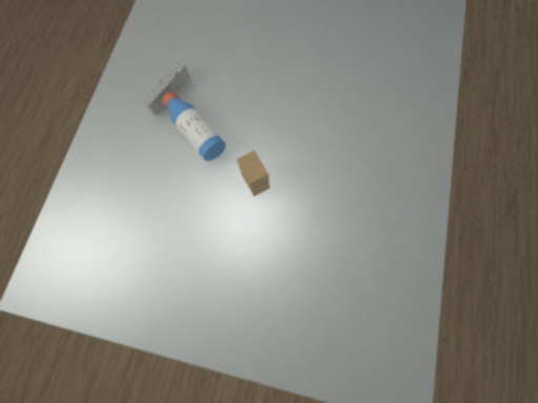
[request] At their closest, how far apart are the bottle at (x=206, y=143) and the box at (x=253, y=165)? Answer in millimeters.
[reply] approximately 58 mm
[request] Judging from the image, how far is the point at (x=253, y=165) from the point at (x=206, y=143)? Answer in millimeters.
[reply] approximately 103 mm
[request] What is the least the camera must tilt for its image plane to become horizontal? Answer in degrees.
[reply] approximately 15°
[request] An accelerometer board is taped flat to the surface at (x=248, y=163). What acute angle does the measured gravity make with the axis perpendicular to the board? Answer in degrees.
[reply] approximately 0°
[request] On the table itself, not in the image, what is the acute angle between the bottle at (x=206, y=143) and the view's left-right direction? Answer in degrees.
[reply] approximately 50°
